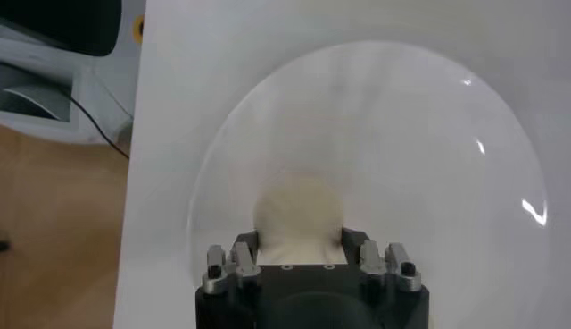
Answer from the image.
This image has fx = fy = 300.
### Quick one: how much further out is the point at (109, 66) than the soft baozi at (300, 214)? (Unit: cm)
From the camera, the point at (109, 66) is more distant than the soft baozi at (300, 214) by 47.5 cm.

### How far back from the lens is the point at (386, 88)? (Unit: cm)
From the viewpoint of this photo, the point at (386, 88) is 24.5 cm away.

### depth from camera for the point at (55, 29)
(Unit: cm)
The estimated depth of the point at (55, 29) from the camera is 65.0 cm.

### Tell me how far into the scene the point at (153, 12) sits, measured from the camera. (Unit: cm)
From the lens, the point at (153, 12) is about 23.8 cm away.

